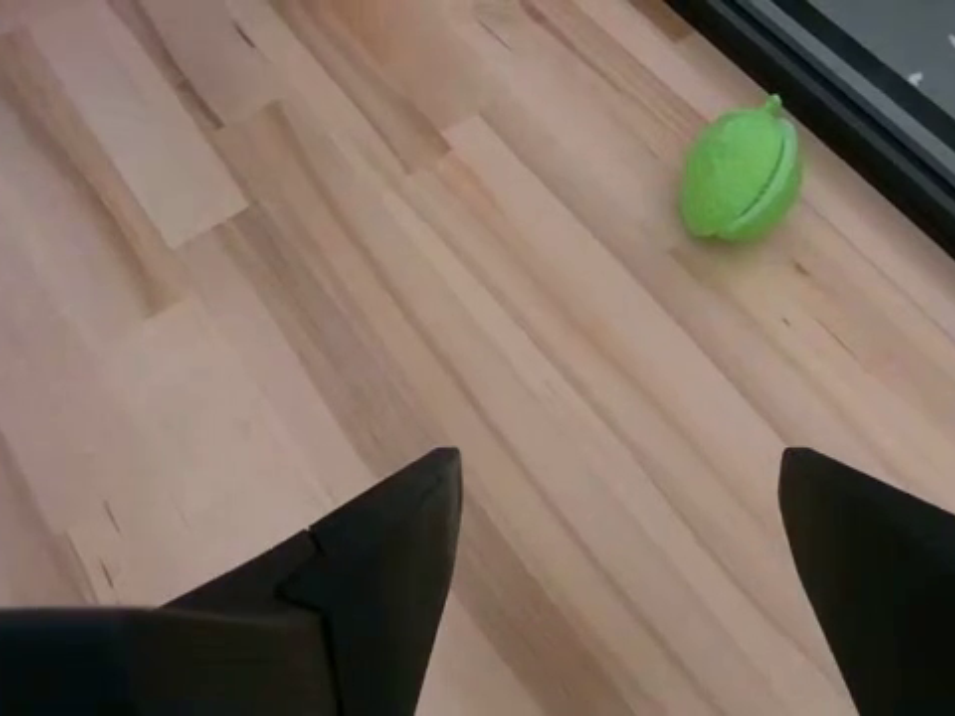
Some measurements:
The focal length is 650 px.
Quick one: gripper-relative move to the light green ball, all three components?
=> right by 6.2 centimeters / up by 3.3 centimeters / forward by 19.5 centimeters
